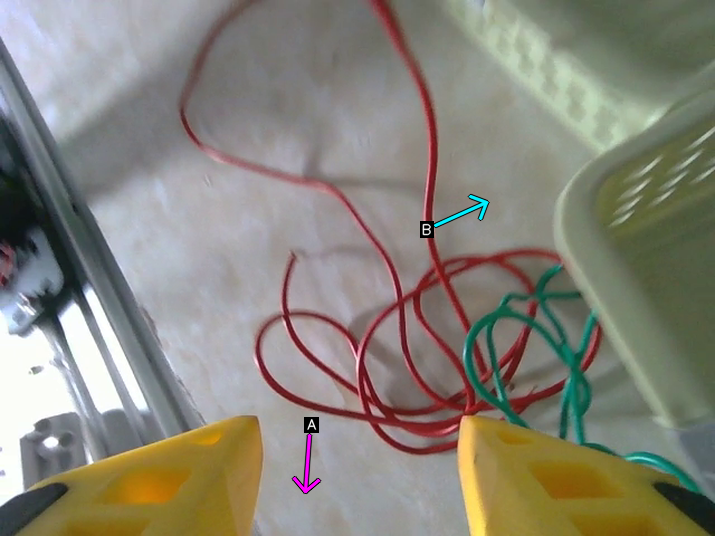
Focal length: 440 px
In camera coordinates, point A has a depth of 22.0cm.
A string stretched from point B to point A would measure 16.8cm.
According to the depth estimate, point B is 20.6cm from the camera.
